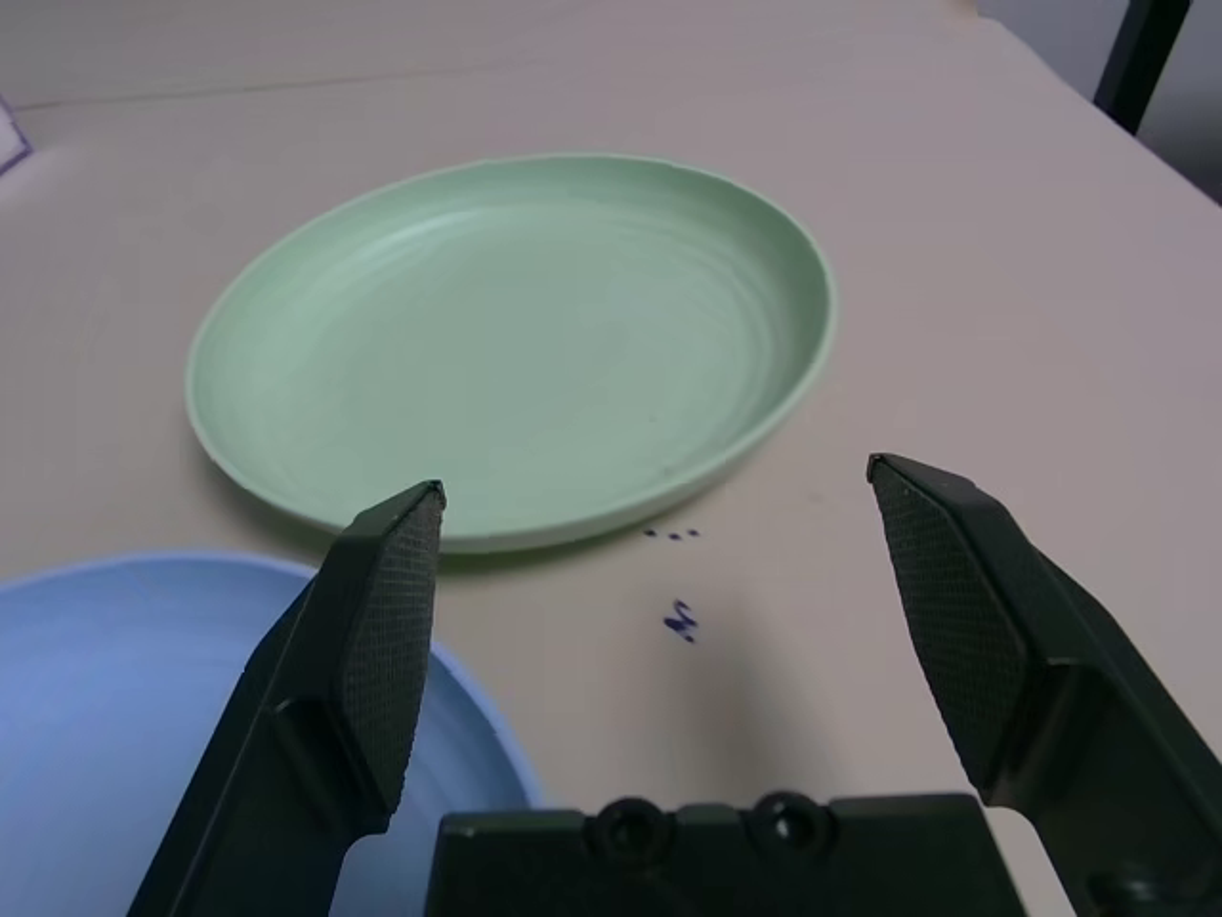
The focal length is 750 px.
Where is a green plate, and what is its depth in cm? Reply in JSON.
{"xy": [558, 335], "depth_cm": 24.5}
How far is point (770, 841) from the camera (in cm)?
5.9
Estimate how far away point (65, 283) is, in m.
0.308
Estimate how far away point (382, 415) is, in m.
0.226
